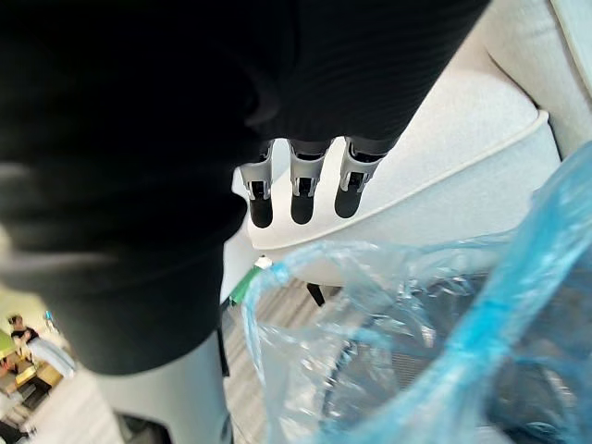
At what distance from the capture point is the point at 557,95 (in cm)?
24.1

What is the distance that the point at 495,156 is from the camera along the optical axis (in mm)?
286

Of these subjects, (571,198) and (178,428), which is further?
(571,198)

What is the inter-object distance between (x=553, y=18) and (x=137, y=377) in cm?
37.2

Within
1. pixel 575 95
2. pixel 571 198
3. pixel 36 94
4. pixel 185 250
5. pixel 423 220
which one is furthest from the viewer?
pixel 423 220

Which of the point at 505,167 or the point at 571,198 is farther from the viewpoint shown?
the point at 505,167

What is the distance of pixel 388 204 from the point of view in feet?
1.152

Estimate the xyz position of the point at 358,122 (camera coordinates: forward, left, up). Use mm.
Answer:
(73, -18, 29)

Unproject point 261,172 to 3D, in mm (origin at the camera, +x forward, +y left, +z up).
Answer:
(138, 13, 31)

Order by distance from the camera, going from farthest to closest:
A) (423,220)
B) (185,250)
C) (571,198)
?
(423,220) → (571,198) → (185,250)

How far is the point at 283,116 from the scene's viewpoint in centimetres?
6.6

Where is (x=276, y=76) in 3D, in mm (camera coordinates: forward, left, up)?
(51, 2, 29)

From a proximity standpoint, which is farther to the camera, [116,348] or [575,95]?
[575,95]

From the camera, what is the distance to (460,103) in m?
0.275

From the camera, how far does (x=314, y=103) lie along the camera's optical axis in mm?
62

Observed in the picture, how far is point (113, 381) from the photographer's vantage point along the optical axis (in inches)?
2.61

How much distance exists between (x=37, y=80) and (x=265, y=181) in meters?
0.117

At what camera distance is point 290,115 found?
0.066m

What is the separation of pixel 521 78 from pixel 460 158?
0.269 feet

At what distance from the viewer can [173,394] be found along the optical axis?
0.236 feet

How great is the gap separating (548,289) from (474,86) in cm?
20.7

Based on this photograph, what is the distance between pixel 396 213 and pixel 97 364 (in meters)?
0.348

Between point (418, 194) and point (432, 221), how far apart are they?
4.3 centimetres
